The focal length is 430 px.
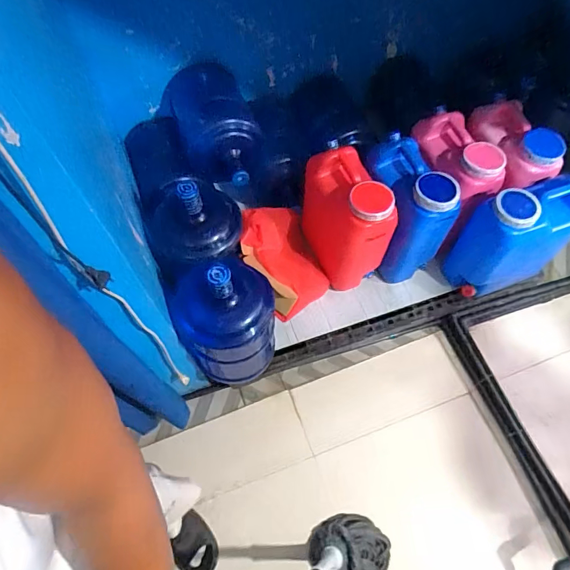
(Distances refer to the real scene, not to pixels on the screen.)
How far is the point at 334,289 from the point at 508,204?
0.564 meters

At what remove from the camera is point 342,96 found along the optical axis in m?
1.628

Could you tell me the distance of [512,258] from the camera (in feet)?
4.036

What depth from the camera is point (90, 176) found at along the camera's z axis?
95.2cm

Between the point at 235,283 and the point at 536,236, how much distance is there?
32.58 inches

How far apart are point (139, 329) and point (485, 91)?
4.551 ft

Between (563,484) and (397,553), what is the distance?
55.1cm

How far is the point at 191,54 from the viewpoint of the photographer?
1372 mm

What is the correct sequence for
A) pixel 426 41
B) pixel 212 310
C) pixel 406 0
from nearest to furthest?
pixel 212 310, pixel 406 0, pixel 426 41

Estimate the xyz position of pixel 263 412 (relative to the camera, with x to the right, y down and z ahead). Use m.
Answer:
(-0.073, 0.425, 1.432)

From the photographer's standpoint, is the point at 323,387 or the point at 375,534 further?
the point at 323,387

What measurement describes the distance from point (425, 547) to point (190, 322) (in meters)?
0.966

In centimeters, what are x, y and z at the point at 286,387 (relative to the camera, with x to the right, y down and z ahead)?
(0.6, 35.1, 146.8)

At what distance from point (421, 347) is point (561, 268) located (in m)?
0.668

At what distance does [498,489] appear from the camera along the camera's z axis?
131.5 cm

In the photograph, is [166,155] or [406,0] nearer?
[406,0]

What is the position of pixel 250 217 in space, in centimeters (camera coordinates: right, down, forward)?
(-9.4, -18.6, 117.9)

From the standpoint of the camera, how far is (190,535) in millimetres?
1207

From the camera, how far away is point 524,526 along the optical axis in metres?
1.255

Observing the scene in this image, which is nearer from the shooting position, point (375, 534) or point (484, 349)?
point (375, 534)

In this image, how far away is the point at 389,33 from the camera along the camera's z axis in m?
1.355

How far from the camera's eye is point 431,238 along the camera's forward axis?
122.7 cm

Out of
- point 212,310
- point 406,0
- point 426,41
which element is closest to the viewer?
point 212,310
